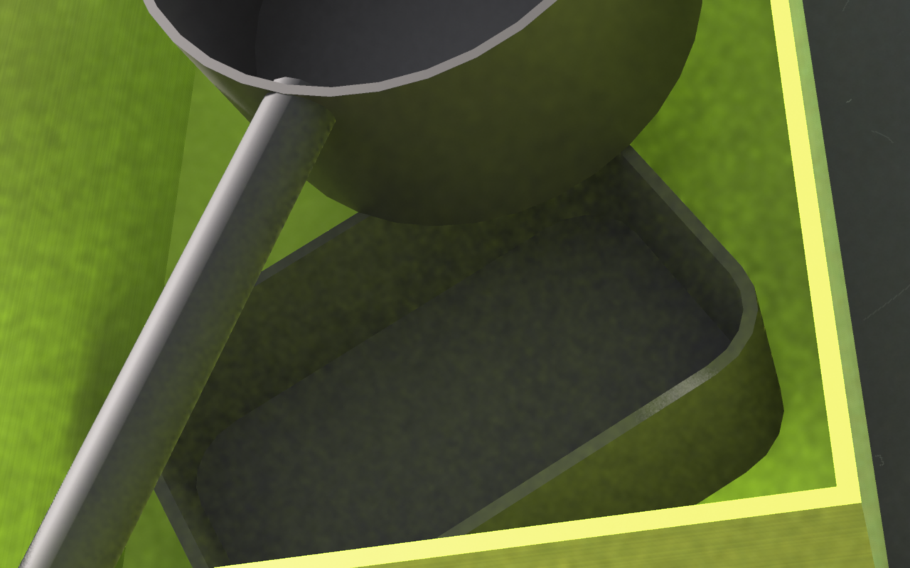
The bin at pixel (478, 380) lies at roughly 60.3 centimeters from the camera.
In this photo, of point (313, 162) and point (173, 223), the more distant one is point (173, 223).
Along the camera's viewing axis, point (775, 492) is 54.8 centimeters out.
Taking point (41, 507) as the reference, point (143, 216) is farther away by 11.5 centimeters.
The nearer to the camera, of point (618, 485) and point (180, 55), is point (618, 485).
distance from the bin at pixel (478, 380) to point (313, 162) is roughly 13.0 centimeters
